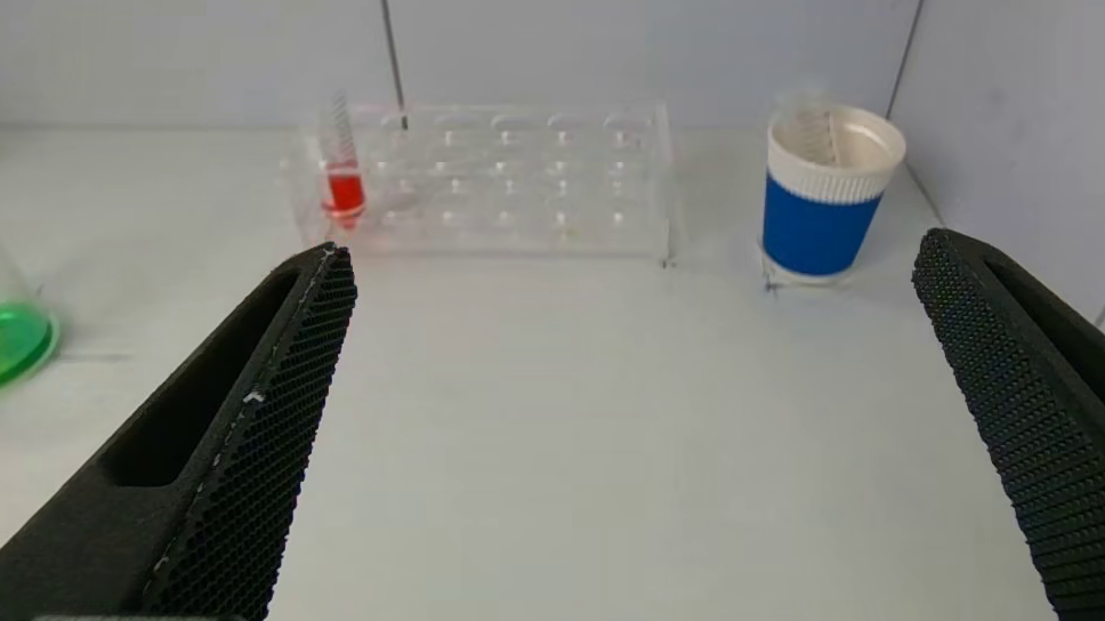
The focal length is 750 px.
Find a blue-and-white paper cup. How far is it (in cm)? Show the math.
Position in the image: (823, 196)
Edge pixels: (828, 281), (839, 105)
Span in the image = √((839 − 828)² + (281 − 105)²) = 176 px
Physical span ≈ 10.5 cm
Depth = focal length × physical span / span in the image = 750 × 10.5 / 176 = 44.7 cm
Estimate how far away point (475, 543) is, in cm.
32.8
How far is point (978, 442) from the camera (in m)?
0.37
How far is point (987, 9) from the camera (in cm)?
46.0
